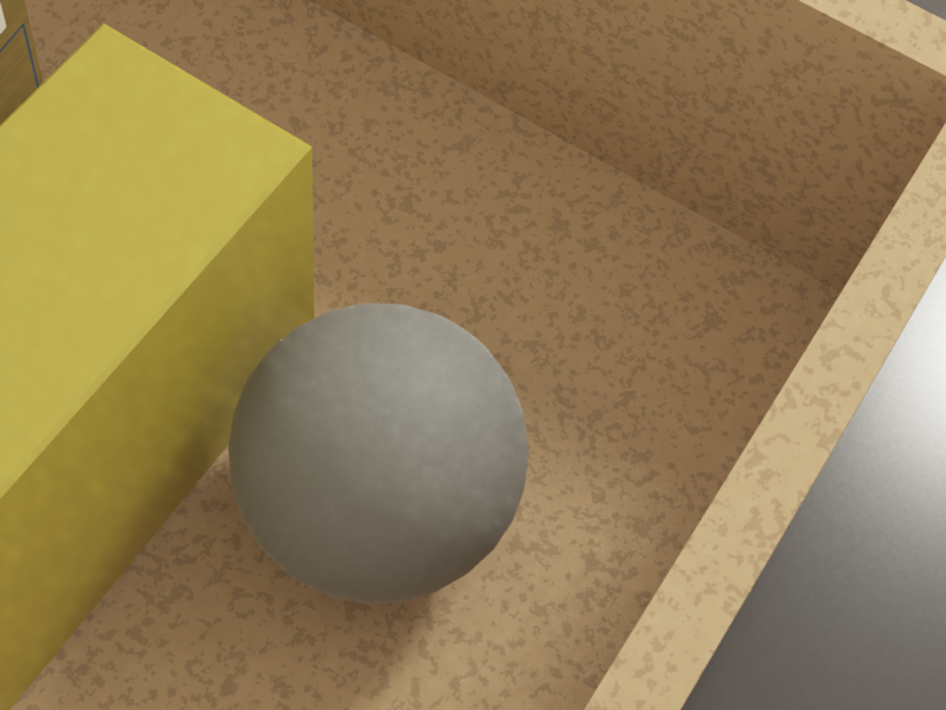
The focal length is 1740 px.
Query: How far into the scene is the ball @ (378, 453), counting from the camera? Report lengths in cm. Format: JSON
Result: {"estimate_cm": 28.1}
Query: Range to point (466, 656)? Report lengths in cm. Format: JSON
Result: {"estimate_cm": 31.8}
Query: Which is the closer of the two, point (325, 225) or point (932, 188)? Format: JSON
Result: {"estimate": "point (932, 188)"}
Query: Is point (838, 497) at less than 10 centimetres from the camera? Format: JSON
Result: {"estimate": false}
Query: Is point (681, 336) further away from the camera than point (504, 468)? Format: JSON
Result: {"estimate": true}
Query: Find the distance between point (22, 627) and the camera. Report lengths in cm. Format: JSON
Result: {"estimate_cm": 29.0}
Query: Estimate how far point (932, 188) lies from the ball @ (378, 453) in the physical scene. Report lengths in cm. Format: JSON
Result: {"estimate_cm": 10.1}
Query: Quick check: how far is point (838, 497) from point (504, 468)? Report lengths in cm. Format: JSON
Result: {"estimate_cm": 8.4}
